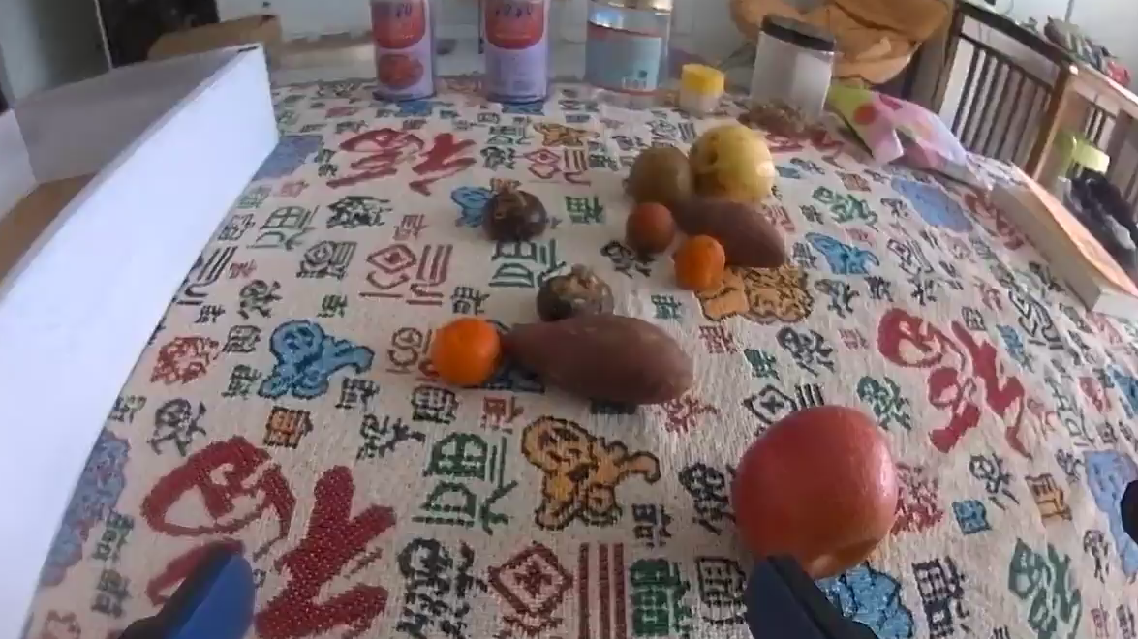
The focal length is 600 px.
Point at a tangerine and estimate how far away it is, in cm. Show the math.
Location: (466, 350)
Opposite edges: (427, 352), (502, 352)
Span in the image = 502 − 427 = 75 px
Actual span ≈ 3.5 cm
Distance from the camera = focal length × actual span ÷ span in the image = 600 × 3.5 ÷ 75 = 28.0 cm
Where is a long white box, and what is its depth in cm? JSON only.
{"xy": [20, 326], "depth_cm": 19.7}
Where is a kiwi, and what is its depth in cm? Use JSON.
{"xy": [660, 176], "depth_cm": 37.8}
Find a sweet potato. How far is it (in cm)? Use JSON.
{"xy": [597, 357], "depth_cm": 26.0}
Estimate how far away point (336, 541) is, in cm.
22.8
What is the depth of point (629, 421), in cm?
27.0
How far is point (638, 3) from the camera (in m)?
0.48
